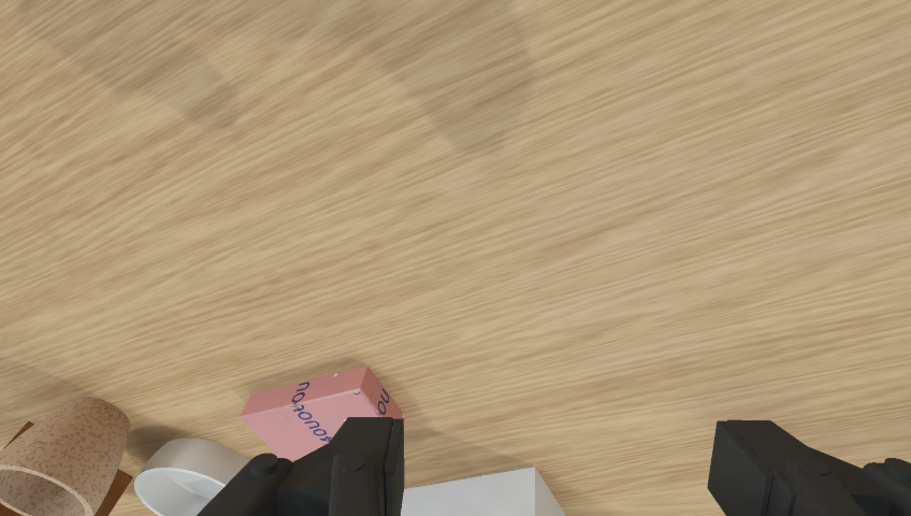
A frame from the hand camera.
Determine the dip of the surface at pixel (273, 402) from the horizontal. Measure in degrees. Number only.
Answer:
90
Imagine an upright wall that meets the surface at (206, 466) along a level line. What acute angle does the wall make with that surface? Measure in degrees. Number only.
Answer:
3
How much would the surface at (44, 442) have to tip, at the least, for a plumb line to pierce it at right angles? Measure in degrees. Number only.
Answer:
82
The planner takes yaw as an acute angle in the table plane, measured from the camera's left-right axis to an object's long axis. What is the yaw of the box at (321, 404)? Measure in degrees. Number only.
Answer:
25
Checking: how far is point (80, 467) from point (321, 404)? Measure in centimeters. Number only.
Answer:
12
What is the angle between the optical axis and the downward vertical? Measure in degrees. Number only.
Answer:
37
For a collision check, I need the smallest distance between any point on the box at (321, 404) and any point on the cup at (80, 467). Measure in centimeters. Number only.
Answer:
7
